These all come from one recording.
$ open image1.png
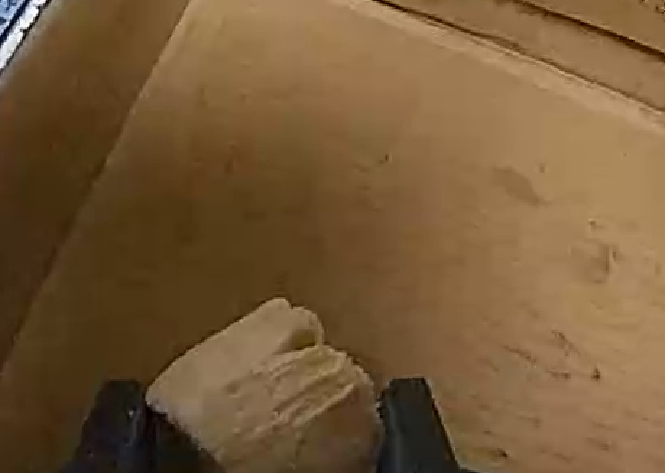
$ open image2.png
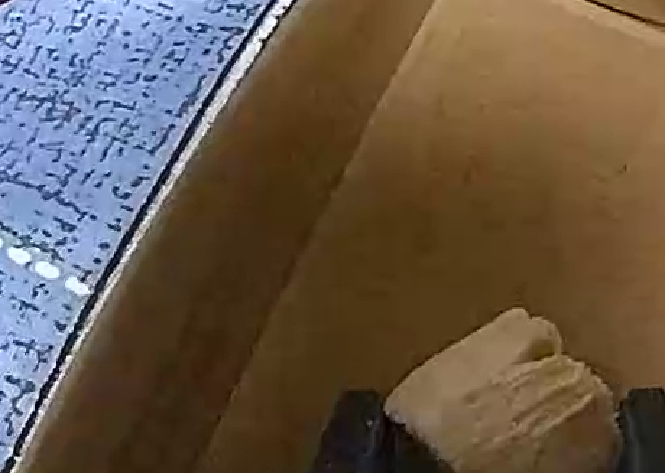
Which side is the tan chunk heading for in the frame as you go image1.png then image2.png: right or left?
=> right
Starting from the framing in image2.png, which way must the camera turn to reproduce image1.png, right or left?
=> right
